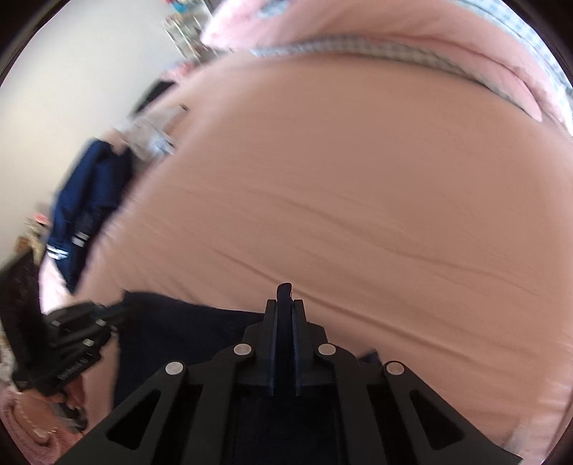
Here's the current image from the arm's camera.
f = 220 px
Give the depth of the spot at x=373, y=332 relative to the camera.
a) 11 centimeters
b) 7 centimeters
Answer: a
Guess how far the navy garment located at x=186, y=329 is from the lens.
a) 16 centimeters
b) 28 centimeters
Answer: a
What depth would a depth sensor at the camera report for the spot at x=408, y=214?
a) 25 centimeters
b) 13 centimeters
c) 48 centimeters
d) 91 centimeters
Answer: b
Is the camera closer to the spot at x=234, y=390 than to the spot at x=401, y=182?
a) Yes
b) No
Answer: a
